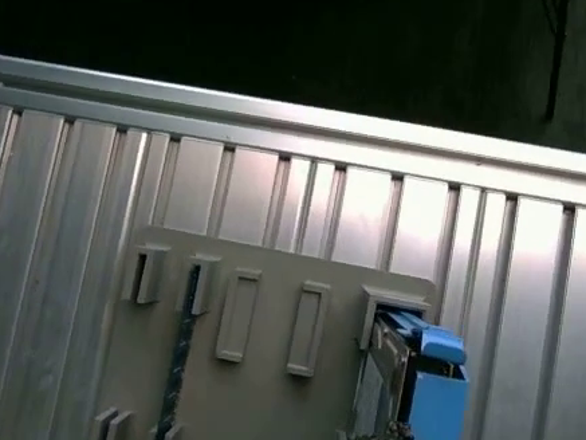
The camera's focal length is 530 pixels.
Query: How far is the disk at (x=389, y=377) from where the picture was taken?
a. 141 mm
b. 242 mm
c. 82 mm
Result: b
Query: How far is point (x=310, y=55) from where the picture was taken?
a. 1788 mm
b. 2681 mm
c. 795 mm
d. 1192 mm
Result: d
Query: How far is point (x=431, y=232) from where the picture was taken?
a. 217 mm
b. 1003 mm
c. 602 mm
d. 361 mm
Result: d
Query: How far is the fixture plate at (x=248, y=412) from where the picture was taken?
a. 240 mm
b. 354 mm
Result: b
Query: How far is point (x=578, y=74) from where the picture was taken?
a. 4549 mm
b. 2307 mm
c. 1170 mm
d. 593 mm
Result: c
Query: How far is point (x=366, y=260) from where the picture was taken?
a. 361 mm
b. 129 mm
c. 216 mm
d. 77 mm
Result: a
